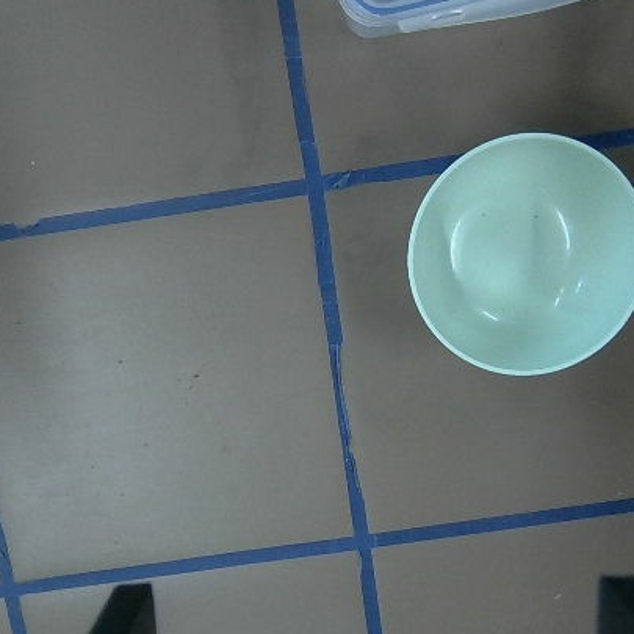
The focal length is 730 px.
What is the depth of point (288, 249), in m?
0.46
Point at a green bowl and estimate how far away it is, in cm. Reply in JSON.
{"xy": [528, 243], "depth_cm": 45.7}
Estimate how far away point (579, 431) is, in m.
0.48
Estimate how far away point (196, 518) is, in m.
0.49
